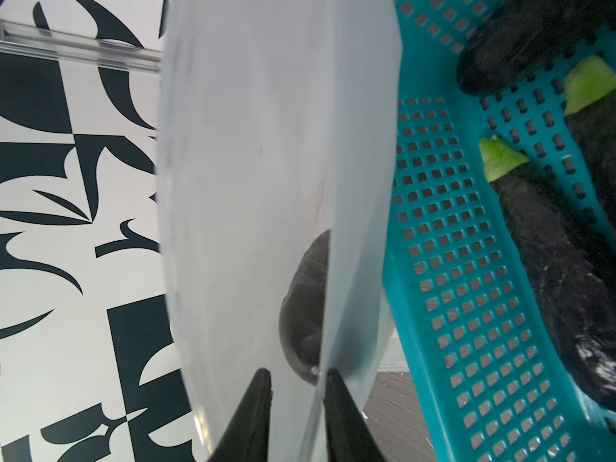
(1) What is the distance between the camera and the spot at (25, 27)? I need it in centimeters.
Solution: 43.0
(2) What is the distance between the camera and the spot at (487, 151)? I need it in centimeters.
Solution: 18.5
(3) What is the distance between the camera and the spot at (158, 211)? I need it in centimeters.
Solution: 56.4
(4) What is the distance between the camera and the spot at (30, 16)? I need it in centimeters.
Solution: 41.5
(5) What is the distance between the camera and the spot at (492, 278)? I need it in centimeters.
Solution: 18.4
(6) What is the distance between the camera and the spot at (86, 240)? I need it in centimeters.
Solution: 49.0
